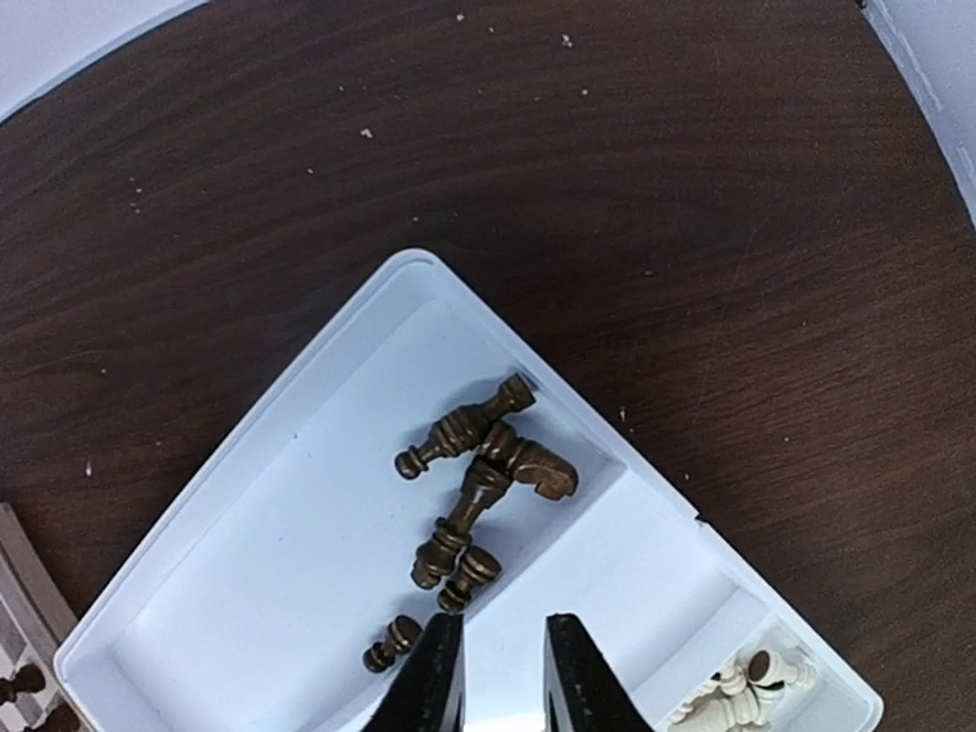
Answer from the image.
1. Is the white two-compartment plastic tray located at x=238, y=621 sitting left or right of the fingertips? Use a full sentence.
Compared with the jaws, the white two-compartment plastic tray is off to the left.
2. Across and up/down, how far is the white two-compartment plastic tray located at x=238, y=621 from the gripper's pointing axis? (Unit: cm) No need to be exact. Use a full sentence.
The alignment correction needed for the white two-compartment plastic tray located at x=238, y=621 in the tool frame is 12 centimeters left and 10 centimeters down.
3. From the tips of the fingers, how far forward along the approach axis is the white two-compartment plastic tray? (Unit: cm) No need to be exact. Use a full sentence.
Along the gripper's pointing direction, the white two-compartment plastic tray lies ahead of the fingertips by 7 centimeters.
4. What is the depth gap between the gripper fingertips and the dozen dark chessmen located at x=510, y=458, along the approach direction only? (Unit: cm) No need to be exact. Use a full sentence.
The fingertips would come level with the dozen dark chessmen located at x=510, y=458 after a forward move of 9 centimeters.
